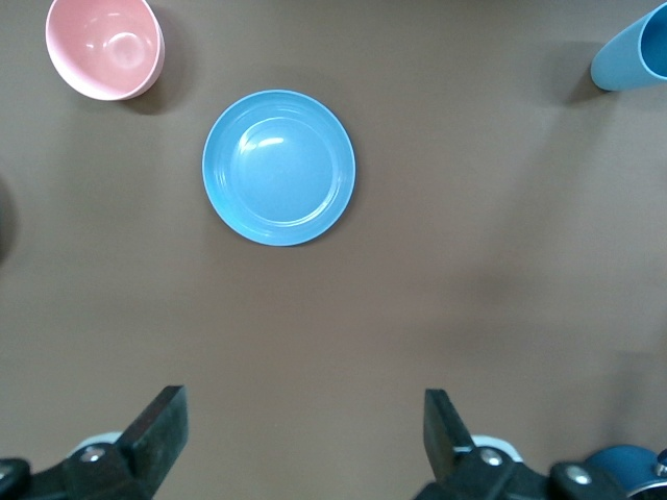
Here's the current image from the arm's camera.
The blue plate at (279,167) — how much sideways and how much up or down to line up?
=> left by 0.061 metres, up by 0.128 metres
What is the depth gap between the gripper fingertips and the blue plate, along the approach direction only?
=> around 0.393 metres
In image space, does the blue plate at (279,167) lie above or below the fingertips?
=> above
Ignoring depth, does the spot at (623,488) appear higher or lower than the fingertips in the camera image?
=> lower
